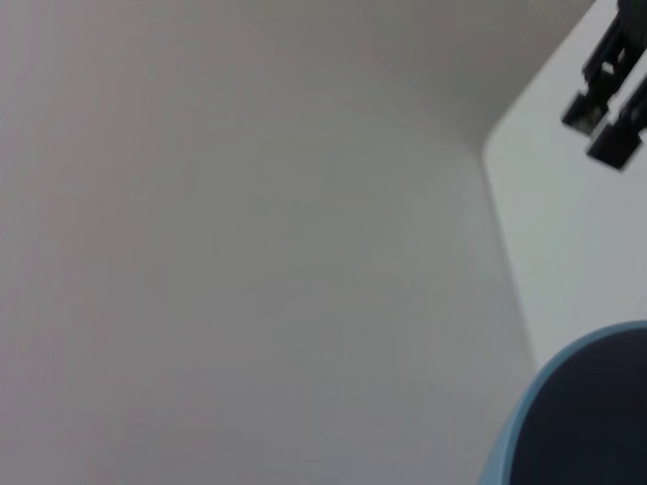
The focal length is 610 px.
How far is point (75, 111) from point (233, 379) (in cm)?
26.4

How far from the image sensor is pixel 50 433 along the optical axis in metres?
0.360

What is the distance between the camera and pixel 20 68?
20.49 inches

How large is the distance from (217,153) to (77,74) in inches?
5.40

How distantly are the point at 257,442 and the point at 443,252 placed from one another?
0.905 ft

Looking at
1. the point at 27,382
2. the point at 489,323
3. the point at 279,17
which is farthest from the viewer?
the point at 279,17

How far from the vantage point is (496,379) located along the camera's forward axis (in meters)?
0.512

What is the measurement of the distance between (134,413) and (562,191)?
41.2 centimetres

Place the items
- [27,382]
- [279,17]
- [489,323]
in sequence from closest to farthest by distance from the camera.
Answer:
[27,382], [489,323], [279,17]

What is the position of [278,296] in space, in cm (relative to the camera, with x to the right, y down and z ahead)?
(-3.0, 4.0, 48.0)

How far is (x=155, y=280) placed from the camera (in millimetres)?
447

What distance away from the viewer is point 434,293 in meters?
0.550

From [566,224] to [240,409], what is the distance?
33.1cm

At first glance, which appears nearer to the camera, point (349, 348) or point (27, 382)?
point (27, 382)

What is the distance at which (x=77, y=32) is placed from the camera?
1.877ft

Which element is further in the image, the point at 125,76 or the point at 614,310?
the point at 125,76

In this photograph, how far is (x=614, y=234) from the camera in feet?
1.607

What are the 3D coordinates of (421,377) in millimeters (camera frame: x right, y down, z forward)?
(82, 104, 485)

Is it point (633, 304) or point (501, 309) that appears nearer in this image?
point (633, 304)

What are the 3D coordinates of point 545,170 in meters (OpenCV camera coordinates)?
(0.222, -0.073, 0.602)

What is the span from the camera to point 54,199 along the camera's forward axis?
45.6cm

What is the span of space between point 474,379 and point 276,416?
0.585ft

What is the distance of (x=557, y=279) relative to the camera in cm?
54.3
